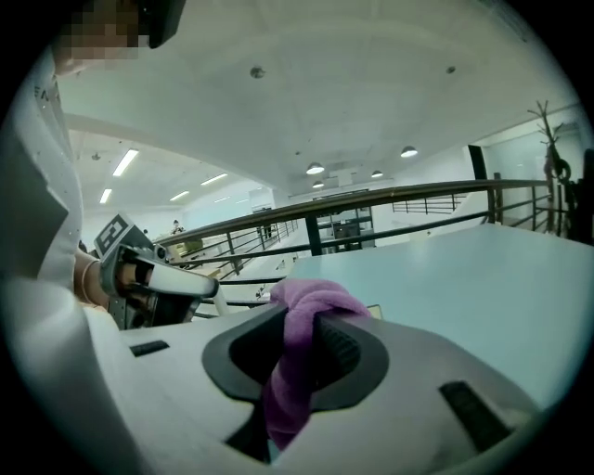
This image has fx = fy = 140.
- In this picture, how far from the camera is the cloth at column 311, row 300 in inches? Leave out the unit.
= 3.4
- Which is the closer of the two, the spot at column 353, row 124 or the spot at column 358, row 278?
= spot at column 358, row 278
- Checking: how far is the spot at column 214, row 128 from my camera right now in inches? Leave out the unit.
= 72.4
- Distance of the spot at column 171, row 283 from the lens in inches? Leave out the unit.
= 4.7
